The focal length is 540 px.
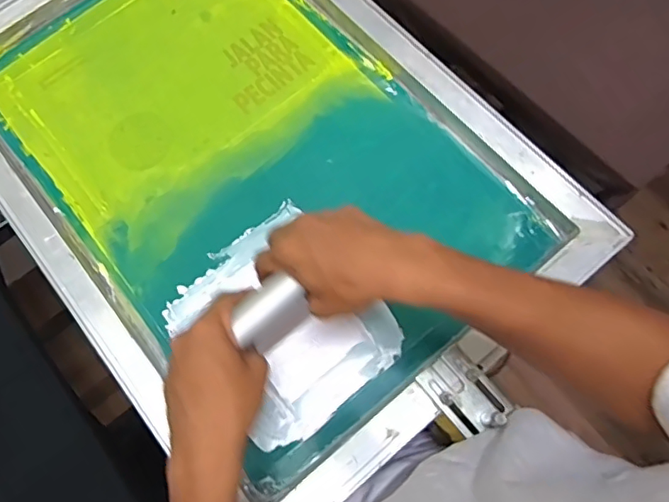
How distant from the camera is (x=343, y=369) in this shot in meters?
0.534

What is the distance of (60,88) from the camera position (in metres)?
0.608

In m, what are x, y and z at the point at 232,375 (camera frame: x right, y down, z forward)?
(-0.071, 0.085, 0.369)

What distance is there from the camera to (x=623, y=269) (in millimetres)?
1518

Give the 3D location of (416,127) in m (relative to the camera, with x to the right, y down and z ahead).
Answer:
(0.088, -0.138, 0.611)

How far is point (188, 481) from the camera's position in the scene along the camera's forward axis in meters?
0.332

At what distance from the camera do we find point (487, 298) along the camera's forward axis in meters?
0.370

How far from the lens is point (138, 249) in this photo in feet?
1.816

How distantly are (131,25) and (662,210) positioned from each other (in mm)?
1462

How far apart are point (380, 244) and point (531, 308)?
0.346ft

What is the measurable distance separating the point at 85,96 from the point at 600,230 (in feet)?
1.887

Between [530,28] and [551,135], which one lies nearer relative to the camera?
[551,135]

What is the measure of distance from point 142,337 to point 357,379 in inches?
8.48

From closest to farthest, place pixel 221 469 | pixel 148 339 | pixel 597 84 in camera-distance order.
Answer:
pixel 221 469 → pixel 148 339 → pixel 597 84

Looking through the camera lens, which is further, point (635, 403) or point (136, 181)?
point (136, 181)

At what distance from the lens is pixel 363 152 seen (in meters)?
0.605

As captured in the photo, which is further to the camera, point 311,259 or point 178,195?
point 178,195

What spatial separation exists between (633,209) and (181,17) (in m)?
1.370

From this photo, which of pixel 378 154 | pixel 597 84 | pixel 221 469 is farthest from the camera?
pixel 597 84

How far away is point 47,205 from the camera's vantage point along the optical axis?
559 mm

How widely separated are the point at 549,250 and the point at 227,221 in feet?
1.083

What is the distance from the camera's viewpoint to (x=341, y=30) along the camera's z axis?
63.8 cm

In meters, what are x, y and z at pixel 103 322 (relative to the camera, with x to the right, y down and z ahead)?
(-0.227, 0.069, 0.510)
